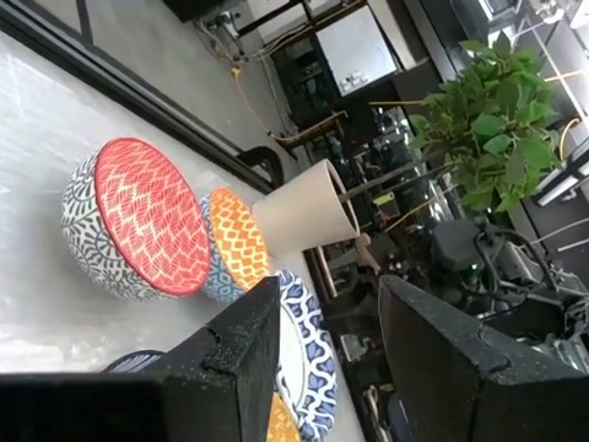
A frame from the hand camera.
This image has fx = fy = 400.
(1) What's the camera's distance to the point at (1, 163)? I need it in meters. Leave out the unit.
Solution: 0.249
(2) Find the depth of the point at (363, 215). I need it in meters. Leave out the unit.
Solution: 3.576
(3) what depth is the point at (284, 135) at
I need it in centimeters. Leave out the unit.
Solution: 400.7
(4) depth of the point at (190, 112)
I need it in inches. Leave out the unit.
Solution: 95.0
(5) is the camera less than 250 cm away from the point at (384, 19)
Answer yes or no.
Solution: No
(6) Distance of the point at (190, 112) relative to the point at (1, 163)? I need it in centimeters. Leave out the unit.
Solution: 229.5
